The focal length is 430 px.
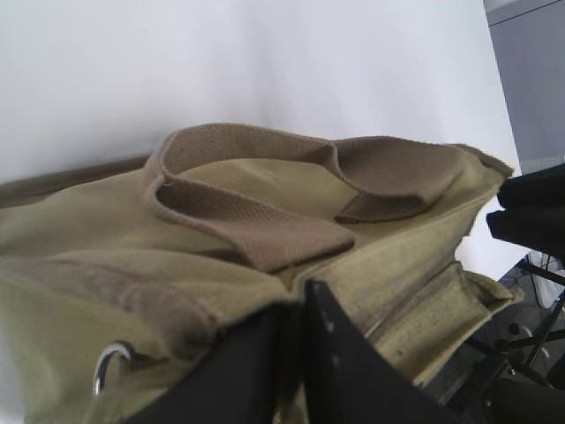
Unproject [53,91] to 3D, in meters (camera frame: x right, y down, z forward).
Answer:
(-0.146, -0.068, 0.279)

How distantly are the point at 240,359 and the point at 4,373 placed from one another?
0.824 ft

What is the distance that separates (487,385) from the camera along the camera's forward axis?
54.6cm

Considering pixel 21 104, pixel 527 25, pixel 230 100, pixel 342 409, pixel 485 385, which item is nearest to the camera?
pixel 342 409

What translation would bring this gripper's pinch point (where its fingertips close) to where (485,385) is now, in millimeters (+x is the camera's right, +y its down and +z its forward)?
(250, 198, 424)

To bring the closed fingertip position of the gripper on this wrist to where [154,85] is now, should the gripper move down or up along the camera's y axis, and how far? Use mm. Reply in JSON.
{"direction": "up", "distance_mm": 117}

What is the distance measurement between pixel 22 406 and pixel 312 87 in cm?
32.4

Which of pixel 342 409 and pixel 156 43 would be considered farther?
pixel 156 43

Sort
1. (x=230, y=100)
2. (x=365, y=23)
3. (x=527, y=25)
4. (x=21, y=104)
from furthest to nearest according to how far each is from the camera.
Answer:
(x=527, y=25)
(x=365, y=23)
(x=230, y=100)
(x=21, y=104)

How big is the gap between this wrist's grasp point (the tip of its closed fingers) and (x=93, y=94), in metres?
0.240

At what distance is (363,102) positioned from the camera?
1.436ft

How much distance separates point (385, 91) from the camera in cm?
45.7

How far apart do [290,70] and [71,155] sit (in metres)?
0.197

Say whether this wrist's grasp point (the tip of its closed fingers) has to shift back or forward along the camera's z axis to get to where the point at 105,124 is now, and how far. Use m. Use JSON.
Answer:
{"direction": "forward", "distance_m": 0.177}

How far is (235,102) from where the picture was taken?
0.354 m

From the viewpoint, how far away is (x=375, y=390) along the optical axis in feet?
0.228

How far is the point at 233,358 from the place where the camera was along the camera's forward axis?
0.261 ft

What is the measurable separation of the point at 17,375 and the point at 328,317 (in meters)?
0.247

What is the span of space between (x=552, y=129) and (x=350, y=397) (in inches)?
38.79

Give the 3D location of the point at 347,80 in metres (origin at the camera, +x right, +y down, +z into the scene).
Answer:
(0.063, -0.114, 0.426)

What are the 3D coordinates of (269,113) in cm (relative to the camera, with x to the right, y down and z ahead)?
(-1.1, -7.2, 37.3)

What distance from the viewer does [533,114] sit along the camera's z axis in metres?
0.883

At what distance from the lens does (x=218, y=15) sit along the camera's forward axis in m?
0.348

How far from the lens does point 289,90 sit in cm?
38.5

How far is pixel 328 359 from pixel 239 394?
0.062ft

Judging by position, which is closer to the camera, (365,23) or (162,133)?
(162,133)

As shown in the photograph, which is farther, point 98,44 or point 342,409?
point 98,44
